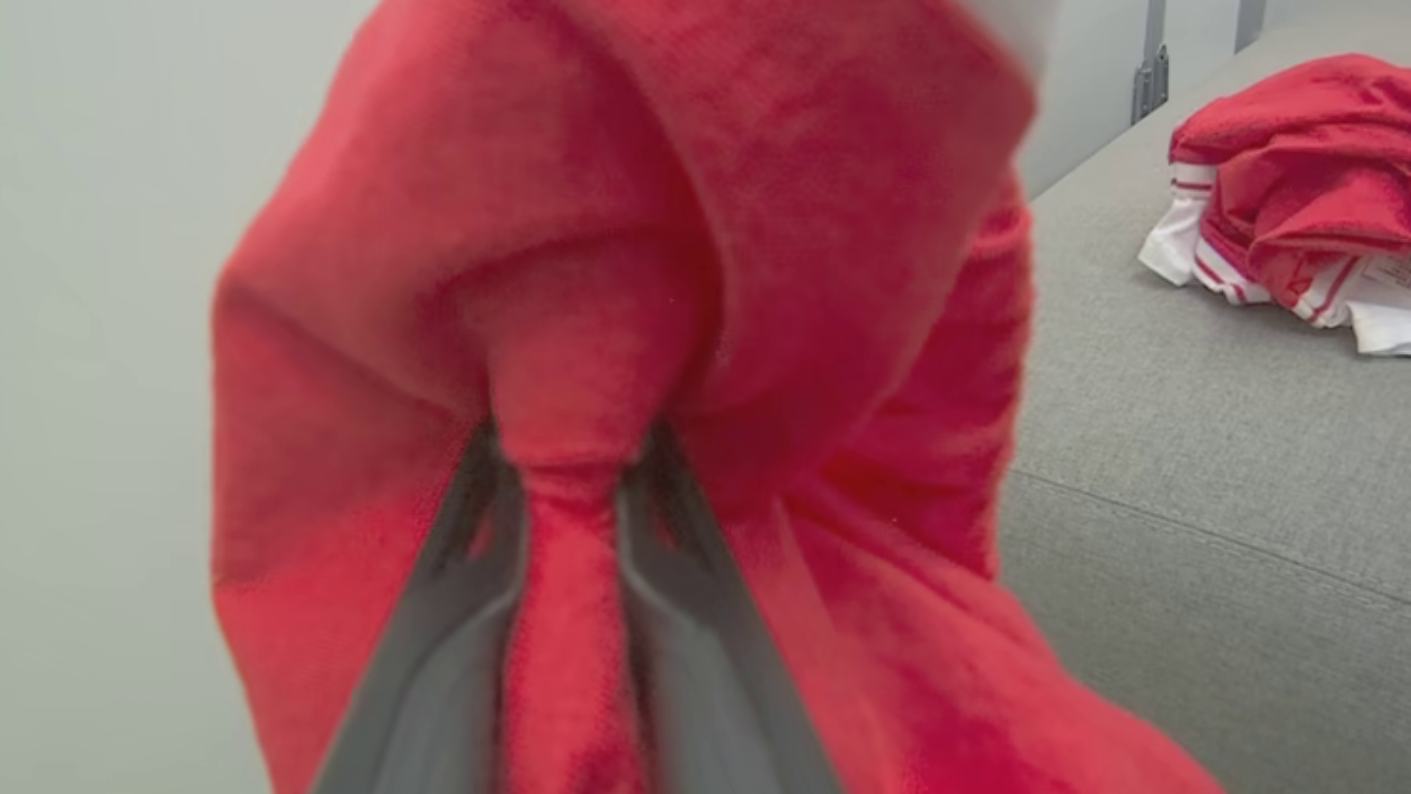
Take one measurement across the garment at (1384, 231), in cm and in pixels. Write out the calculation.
Actual size ≈ 13.8 cm
Endpoints: (1384, 63), (1384, 353)
Size in the image = 353 - 63 = 290 px
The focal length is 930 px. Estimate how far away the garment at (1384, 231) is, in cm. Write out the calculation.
Distance = focal length · actual size / size in the image = 930 · 13.8 / 290 = 44.3 cm
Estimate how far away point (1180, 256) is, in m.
0.51
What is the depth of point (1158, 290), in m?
0.52
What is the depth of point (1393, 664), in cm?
34.6
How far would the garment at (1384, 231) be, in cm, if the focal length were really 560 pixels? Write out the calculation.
Distance = focal length · actual size / size in the image = 560 · 13.8 / 290 = 26.6 cm
